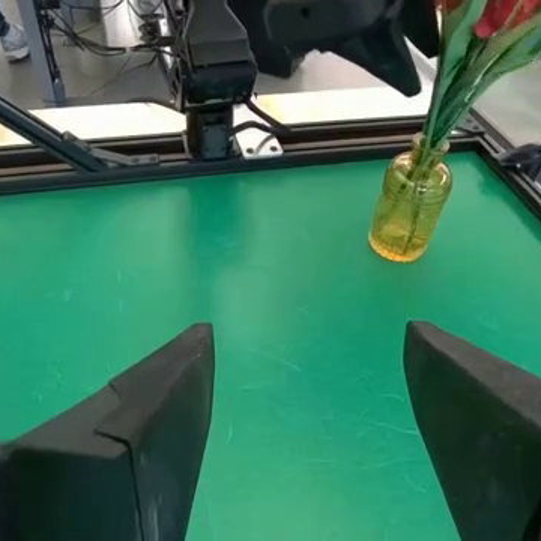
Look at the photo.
Q1. Do you know how far the fingertips are from the yellow vase at (408, 211)? A rough figure will do.
A1. Approximately 41 centimeters

